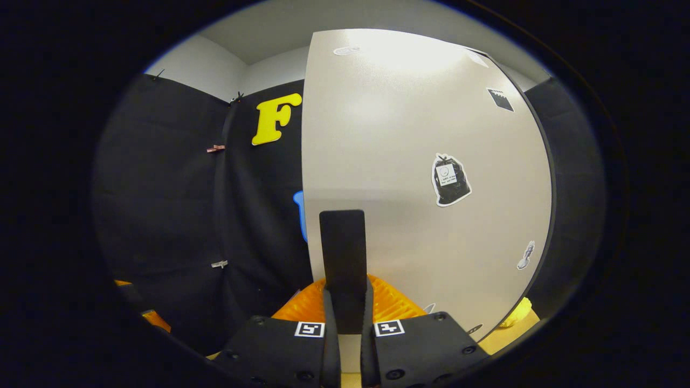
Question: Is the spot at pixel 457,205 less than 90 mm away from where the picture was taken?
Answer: No.

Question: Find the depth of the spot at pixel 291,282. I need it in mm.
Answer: Approx. 728 mm.

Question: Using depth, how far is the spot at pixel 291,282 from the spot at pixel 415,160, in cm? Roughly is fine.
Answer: Approx. 84 cm.

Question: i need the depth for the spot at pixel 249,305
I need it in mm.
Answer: Approx. 719 mm.

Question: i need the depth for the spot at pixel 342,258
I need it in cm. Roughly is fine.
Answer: Approx. 12 cm.

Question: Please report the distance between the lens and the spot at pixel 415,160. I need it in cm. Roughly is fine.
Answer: Approx. 15 cm.

